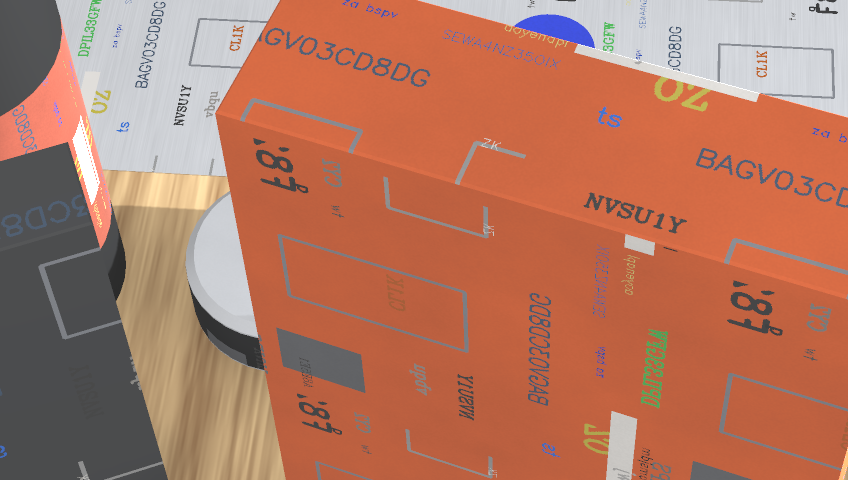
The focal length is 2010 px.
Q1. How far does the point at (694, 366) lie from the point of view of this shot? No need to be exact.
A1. 58 cm.

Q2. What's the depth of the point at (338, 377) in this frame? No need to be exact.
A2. 67 cm.

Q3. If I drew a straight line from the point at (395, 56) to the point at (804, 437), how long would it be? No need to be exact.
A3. 16 cm.

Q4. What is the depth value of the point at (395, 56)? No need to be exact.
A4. 58 cm.

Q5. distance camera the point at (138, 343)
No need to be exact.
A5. 86 cm.

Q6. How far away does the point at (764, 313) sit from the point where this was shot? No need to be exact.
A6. 55 cm.

